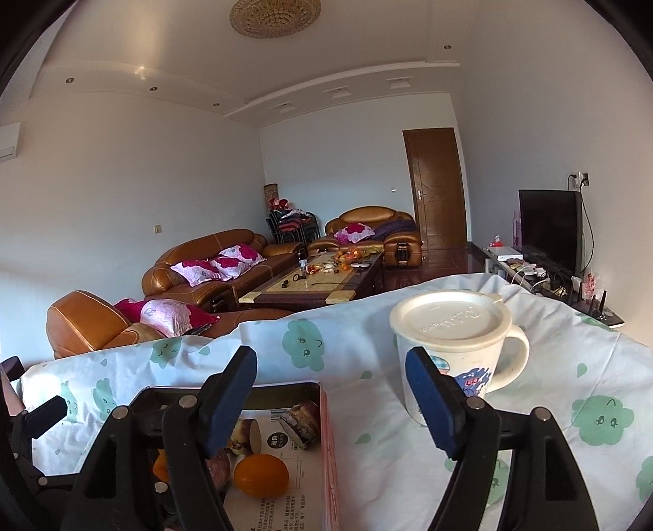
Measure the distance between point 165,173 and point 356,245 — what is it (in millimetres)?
2575

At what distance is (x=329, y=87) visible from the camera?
317.9cm

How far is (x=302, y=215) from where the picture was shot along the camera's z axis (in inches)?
165.61

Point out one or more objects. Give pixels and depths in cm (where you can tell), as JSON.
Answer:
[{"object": "TV", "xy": [549, 230]}, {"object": "white lidded mug", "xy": [451, 350], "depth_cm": 13.6}]

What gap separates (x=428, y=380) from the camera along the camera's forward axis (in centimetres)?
8.6

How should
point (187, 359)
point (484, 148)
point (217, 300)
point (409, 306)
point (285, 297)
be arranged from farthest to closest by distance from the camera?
point (484, 148)
point (217, 300)
point (285, 297)
point (187, 359)
point (409, 306)

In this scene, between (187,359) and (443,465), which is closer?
(443,465)

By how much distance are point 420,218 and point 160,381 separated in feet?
14.121

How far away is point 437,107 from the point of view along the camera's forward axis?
346.2 cm

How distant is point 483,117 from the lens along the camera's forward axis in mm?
2334

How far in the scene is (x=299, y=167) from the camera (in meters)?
4.372

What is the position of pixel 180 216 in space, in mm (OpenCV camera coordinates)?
(-1803, -635, 2735)

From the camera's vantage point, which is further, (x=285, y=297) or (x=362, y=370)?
(x=285, y=297)

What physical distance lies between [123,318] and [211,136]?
3.306 meters

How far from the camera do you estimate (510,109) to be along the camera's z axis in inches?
64.67

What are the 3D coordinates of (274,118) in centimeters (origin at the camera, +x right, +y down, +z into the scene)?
(-96.4, -273.1, 407.6)

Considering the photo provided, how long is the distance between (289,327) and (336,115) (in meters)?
4.620

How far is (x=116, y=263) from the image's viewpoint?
1881mm
